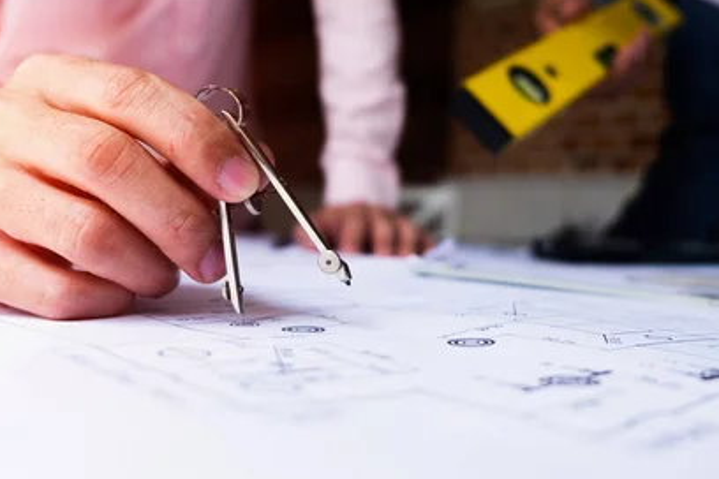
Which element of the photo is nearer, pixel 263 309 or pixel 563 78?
pixel 263 309

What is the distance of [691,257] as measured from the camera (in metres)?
0.84

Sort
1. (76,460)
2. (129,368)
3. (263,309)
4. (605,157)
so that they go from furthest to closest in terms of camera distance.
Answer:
(605,157) > (263,309) > (129,368) > (76,460)

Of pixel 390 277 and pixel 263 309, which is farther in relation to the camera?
pixel 390 277

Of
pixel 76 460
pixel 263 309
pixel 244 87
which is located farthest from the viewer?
pixel 244 87

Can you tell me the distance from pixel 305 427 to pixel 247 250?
0.55m

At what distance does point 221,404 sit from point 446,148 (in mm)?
3385

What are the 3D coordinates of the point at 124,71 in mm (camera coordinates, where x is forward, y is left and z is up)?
(400, 107, 77)

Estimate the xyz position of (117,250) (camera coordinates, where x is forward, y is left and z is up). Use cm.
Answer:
(39, 11, 0)

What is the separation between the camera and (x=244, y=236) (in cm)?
100

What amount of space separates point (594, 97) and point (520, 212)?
182 centimetres

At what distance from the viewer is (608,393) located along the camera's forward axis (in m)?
0.29

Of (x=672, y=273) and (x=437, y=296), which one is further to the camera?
(x=672, y=273)

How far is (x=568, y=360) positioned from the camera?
338 millimetres

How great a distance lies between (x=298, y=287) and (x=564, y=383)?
258mm

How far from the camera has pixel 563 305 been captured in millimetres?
494

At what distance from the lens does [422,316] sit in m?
0.44

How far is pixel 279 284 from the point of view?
0.55 metres

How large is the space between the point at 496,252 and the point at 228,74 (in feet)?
1.24

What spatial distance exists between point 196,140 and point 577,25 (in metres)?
0.61

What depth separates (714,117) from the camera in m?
1.08

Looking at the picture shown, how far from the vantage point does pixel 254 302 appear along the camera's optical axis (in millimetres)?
465

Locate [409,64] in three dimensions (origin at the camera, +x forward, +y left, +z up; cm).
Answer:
(363, -21, 72)
